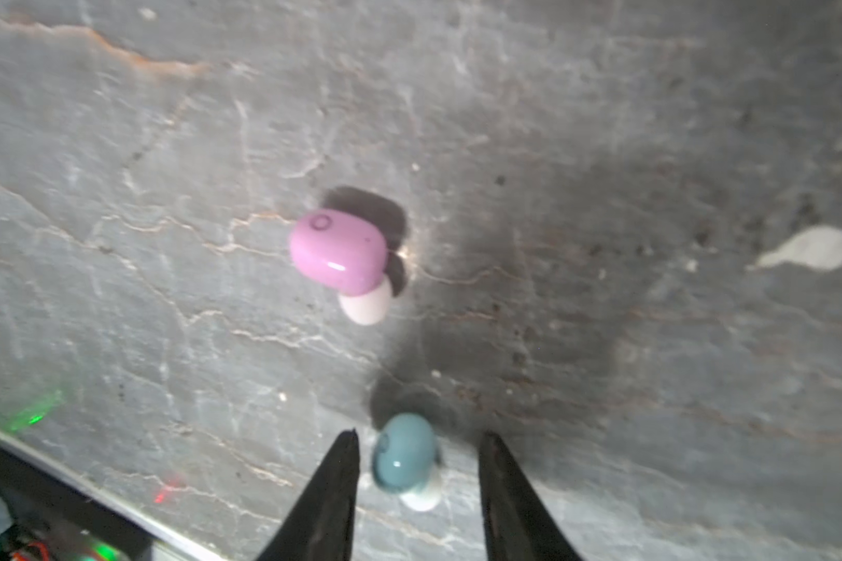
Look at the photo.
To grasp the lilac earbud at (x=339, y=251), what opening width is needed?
about 15 mm
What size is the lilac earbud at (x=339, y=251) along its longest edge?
about 25 mm
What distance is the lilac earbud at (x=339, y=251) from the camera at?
about 71 mm
